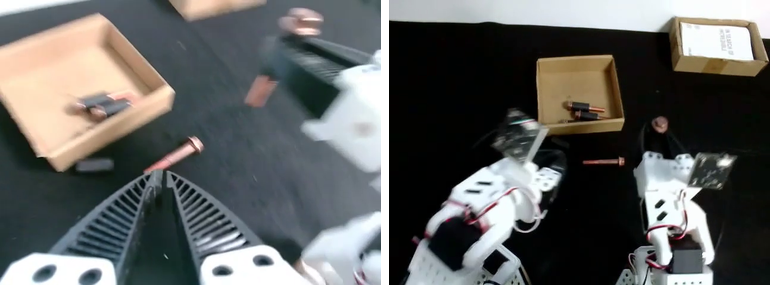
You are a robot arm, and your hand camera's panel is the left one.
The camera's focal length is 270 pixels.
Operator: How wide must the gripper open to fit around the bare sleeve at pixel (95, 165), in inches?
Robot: 0.7in.
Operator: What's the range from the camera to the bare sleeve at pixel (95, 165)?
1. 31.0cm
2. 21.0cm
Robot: 1
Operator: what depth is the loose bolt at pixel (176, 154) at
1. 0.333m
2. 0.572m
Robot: 1
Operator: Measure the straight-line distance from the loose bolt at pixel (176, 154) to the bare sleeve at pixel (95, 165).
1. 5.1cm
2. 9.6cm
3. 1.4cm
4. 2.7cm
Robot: 2
